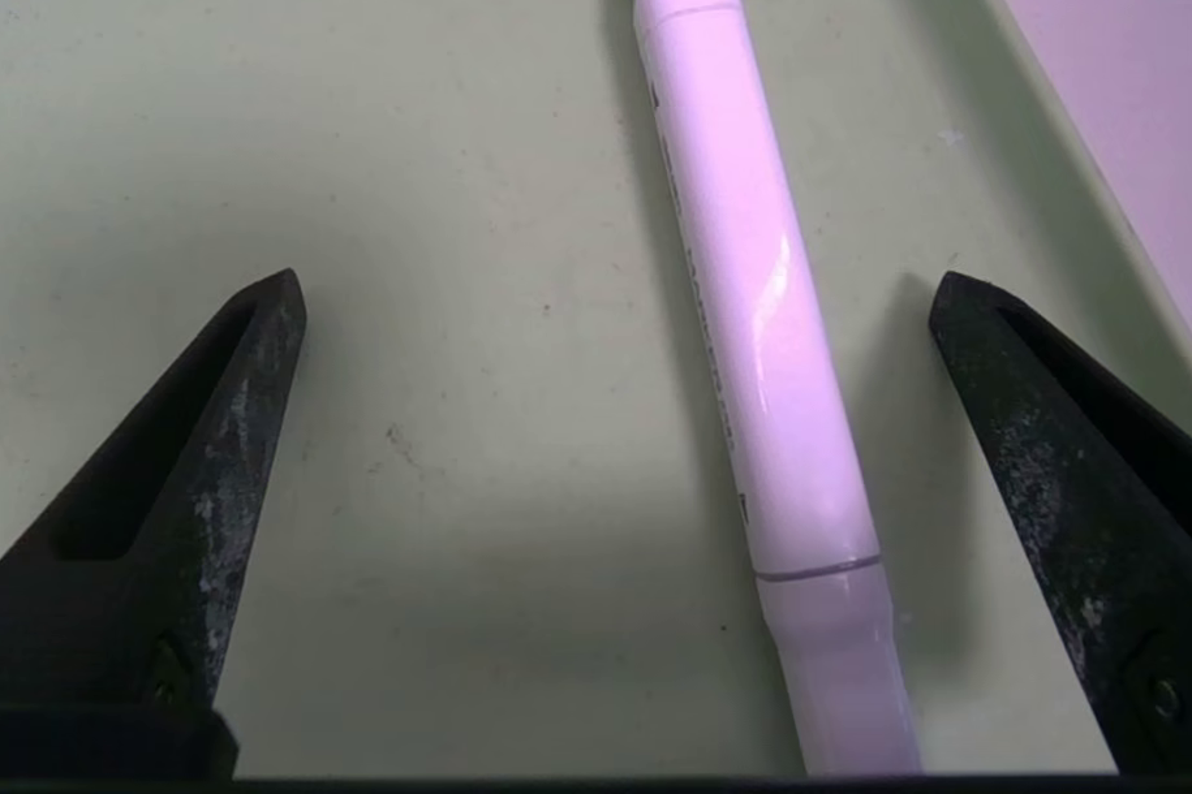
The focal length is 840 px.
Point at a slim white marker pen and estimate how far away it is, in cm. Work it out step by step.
Position in the image: (747, 300)
Opposite edges: (703, 328), (817, 302)
Apparent size = √((817 - 703)² + (328 - 302)²) = 117 px
Physical size ≈ 1.5 cm
Depth = focal length · physical size / apparent size = 840 · 1.5 / 117 = 10.8 cm
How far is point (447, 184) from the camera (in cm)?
12.5
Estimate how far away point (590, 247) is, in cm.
12.3
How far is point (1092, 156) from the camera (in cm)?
12.5
